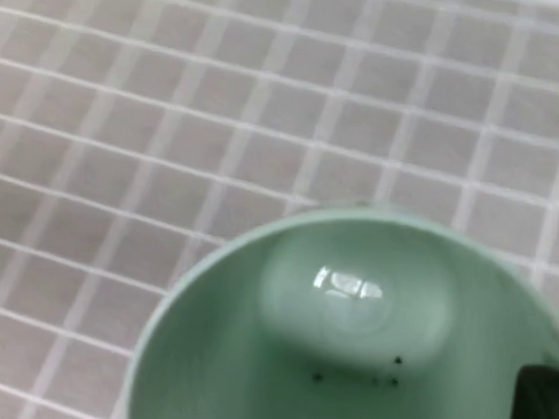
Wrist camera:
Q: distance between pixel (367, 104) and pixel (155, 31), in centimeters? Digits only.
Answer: 16
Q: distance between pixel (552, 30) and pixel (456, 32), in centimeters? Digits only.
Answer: 6
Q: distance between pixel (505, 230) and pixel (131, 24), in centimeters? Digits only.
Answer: 30
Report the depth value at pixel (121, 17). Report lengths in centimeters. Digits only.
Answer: 51
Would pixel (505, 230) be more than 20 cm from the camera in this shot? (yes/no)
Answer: Yes
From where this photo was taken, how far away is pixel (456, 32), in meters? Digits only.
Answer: 0.48
